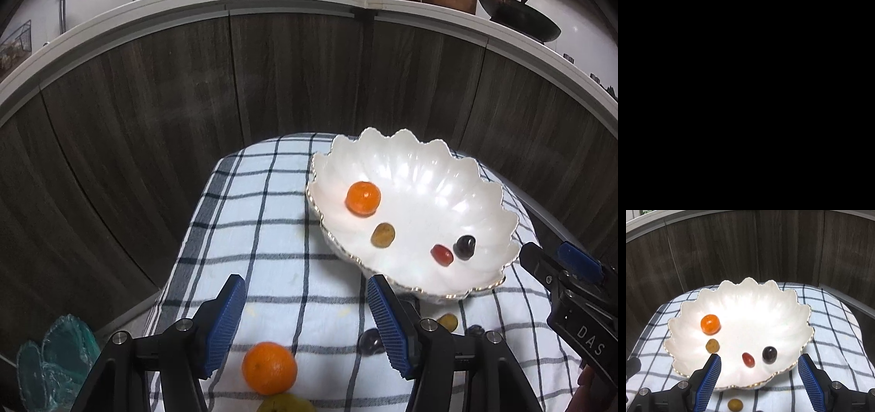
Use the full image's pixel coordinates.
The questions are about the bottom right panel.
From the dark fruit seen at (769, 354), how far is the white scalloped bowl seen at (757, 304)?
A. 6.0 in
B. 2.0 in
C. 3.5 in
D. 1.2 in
A
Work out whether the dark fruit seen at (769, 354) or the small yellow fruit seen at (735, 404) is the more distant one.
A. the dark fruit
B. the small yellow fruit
A
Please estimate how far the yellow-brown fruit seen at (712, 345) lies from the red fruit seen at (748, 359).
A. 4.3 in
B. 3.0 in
B
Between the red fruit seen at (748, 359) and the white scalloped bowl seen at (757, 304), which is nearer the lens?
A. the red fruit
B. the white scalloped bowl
A
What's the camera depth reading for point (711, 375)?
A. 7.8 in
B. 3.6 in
B
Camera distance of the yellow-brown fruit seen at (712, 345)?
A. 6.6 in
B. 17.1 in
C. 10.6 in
C
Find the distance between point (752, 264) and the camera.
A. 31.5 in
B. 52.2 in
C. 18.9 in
A
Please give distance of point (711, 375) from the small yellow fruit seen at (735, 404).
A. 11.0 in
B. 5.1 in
B
